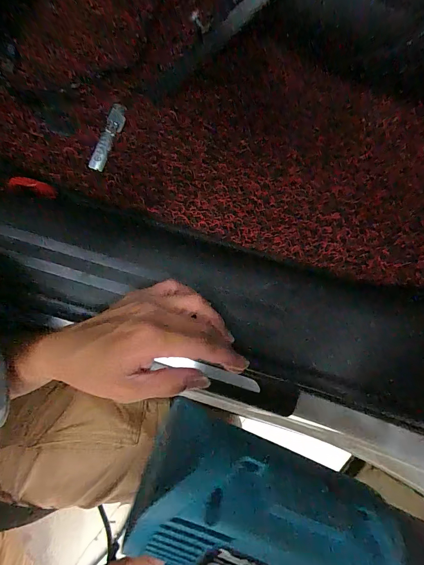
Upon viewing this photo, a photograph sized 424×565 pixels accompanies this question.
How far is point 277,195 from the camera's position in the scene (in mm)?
309

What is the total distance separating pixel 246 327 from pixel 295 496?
0.14 m

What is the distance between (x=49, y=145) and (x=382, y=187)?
1.041 feet

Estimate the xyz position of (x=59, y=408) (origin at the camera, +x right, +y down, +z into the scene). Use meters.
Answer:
(-0.184, 0.152, 0.388)

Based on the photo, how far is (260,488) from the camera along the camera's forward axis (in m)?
0.16

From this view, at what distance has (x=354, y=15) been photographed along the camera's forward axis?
0.911 feet

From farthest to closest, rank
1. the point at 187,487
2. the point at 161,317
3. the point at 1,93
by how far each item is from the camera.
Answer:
the point at 1,93
the point at 161,317
the point at 187,487

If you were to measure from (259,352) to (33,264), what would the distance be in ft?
0.71

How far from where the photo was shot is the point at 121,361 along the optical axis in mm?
214

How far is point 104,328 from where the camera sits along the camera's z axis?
228 millimetres

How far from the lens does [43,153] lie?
0.30m

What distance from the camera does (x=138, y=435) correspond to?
1.227 feet

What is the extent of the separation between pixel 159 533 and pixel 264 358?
0.15 meters

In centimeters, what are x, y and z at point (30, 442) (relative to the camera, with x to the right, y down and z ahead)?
(-20.9, 18.4, 37.0)

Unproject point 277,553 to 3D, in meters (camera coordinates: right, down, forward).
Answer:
(0.031, 0.129, 0.153)

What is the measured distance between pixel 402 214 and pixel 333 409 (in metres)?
0.19

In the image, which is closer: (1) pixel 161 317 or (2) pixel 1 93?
(1) pixel 161 317

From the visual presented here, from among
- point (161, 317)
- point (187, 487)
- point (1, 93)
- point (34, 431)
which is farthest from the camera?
point (34, 431)

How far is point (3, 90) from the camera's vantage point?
283 millimetres

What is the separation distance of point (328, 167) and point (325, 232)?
0.213ft

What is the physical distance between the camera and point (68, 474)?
38.4 centimetres

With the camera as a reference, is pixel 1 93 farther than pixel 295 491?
Yes

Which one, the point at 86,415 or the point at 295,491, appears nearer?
the point at 295,491
